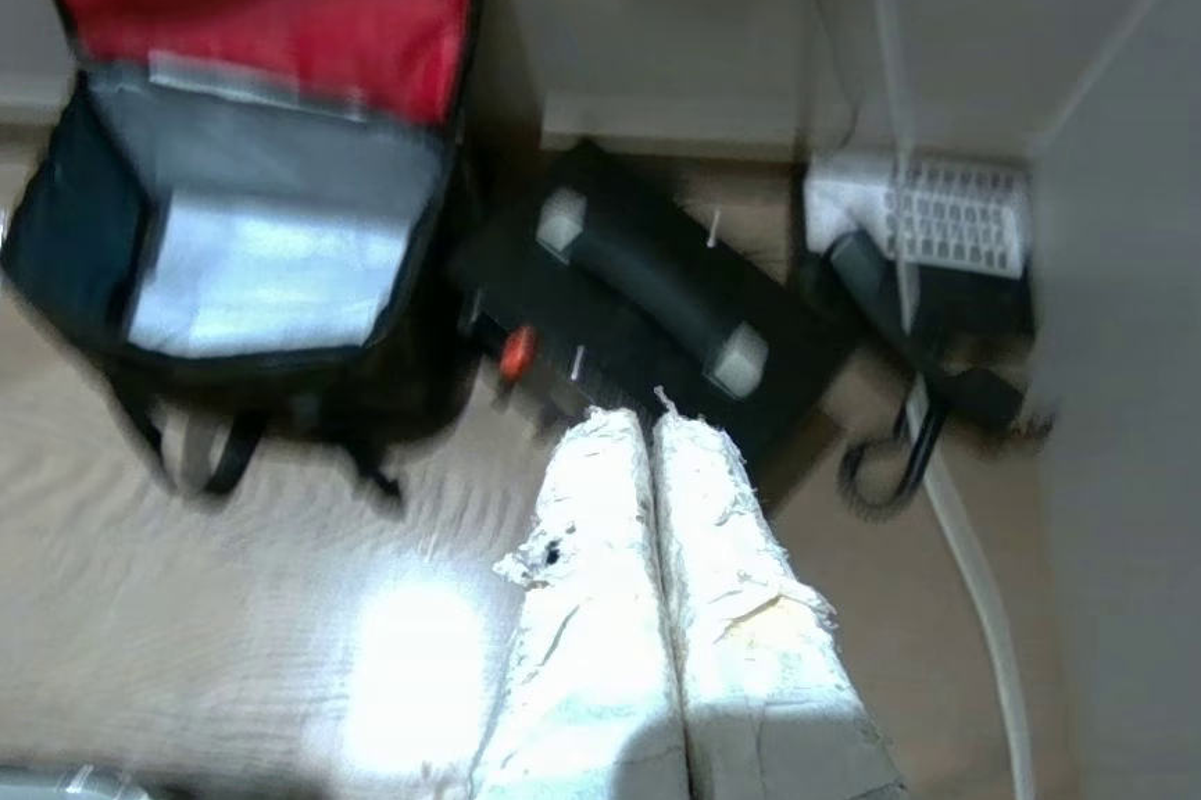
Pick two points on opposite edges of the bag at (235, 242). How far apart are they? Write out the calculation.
Physical size ~ 30.8 cm
Opposite edges: (9, 238), (452, 247)
Size in the image = sqrt((452 - 9)**2 + (247 - 238)**2) = 443 px
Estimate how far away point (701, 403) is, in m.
0.622
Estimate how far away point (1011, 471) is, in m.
0.760
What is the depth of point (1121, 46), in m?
0.661
